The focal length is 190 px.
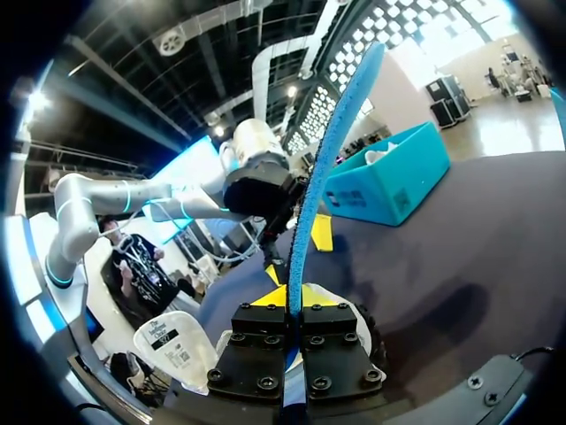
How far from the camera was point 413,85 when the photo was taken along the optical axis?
3376 mm

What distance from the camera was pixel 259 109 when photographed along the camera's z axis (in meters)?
5.98

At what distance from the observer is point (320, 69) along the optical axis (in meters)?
5.54

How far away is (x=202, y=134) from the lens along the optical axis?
560.2 centimetres

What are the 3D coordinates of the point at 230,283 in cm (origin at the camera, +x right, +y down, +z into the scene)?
(-25.8, 26.2, 67.5)

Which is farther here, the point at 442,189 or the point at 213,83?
the point at 213,83

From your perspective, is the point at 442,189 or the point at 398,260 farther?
the point at 442,189

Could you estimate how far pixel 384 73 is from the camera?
3859 millimetres

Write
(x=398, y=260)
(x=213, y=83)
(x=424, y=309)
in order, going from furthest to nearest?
(x=213, y=83) > (x=398, y=260) > (x=424, y=309)

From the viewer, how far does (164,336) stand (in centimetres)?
12.2

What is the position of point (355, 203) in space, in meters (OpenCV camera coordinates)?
(0.154, -0.037, 0.456)

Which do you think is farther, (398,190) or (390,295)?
(398,190)

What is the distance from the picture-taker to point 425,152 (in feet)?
1.15

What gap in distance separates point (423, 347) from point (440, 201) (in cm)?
30.5

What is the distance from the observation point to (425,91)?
3305 millimetres

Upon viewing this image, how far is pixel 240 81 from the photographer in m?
4.54

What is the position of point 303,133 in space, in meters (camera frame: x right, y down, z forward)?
(0.368, -3.736, 7.660)

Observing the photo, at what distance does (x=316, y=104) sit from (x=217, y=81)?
441.5cm

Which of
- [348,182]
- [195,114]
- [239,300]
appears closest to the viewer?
[348,182]

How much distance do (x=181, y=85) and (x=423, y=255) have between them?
5.72 meters

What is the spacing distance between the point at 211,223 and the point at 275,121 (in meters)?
6.25

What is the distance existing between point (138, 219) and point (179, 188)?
310.7 centimetres

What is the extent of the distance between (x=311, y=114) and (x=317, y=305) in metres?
8.56
